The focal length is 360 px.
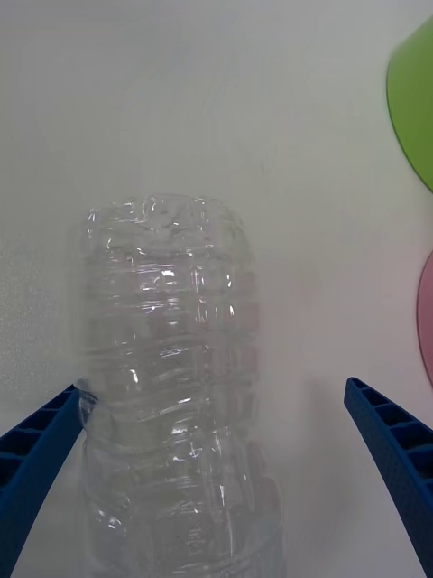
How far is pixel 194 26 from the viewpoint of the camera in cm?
19.1

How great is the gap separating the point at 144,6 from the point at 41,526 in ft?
0.78

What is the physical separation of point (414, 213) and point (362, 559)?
0.691 feet

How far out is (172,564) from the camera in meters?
0.13

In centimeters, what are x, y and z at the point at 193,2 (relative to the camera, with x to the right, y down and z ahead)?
(-1.1, -16.0, 19.3)

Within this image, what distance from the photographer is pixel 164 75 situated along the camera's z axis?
0.18 metres

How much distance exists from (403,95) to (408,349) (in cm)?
17.3

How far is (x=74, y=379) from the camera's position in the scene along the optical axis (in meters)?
0.14

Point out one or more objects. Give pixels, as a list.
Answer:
- small clear crinkled plastic bottle [167,379]

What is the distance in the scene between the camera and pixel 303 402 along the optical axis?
0.18m

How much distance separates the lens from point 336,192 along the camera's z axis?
215 mm

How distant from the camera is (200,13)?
19.4cm

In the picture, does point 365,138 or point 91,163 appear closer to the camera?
point 91,163

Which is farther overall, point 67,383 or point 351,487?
point 351,487

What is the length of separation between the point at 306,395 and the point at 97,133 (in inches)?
6.35

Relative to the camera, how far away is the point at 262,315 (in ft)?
0.59

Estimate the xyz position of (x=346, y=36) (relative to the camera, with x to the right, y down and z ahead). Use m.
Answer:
(0.093, -0.177, 0.244)

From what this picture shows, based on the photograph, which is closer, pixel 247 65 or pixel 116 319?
pixel 116 319
